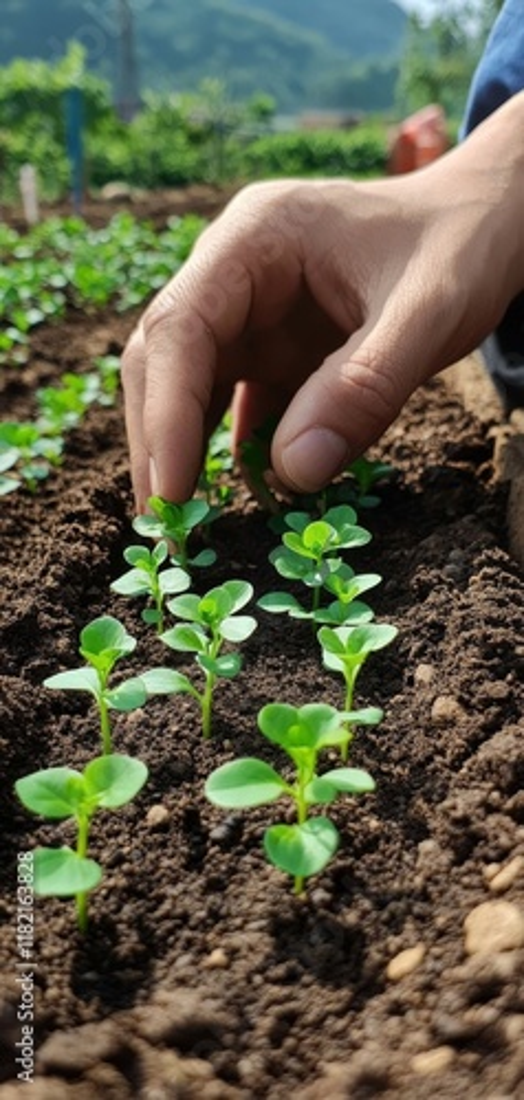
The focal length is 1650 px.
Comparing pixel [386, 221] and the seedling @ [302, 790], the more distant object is pixel [386, 221].
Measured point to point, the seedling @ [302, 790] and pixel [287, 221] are 262 mm apart.
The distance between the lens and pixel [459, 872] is 454 mm.
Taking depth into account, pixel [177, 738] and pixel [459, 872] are 100 mm apart.
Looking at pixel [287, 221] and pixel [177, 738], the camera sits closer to pixel [177, 738].
